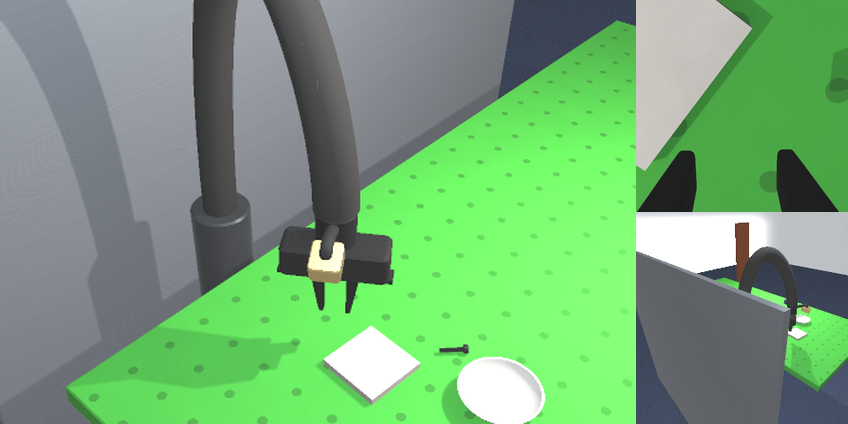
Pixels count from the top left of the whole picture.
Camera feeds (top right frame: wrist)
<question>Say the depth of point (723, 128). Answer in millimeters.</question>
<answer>178</answer>
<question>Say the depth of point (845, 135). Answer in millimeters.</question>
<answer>180</answer>
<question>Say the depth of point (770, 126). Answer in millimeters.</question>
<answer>178</answer>
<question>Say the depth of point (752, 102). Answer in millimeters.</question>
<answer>175</answer>
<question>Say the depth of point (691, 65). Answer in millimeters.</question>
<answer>160</answer>
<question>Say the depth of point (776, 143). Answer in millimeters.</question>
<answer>181</answer>
